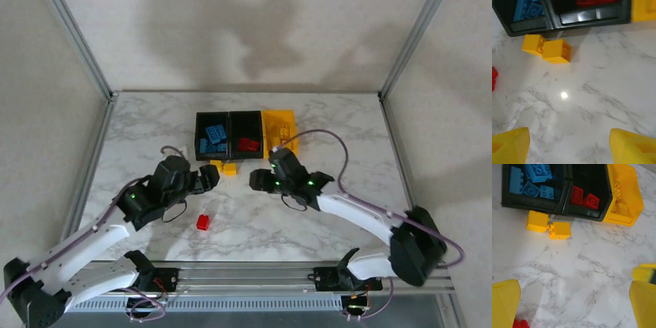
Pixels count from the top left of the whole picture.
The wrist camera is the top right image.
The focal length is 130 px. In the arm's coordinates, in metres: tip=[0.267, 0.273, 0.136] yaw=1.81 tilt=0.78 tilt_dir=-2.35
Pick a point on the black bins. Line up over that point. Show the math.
Black bins: at (589, 17)
Spot straight below the gripper: (607, 123)
Offset right in the image ≈ -0.008 m
Offset up in the image ≈ 0.152 m
Image right, in the arm's axes = (cos(yaw), sin(yaw)) = (cos(1.81), sin(1.81)) = (-0.237, 0.972)
Image up, in the arm's axes = (-sin(yaw), cos(yaw)) = (-0.972, -0.237)
Move = offset right × image right + offset up × image up = -0.008 × (-0.237, 0.972) + 0.152 × (-0.972, -0.237) = (-0.146, -0.044) m
Target = tip + move = (0.267, 0.273) + (-0.146, -0.044) = (0.121, 0.229) m
Distance to move = √((-0.146)² + (-0.044)²) = 0.152 m
Lined up already (within 0.02 m)? 0.152 ≥ 0.02, so no
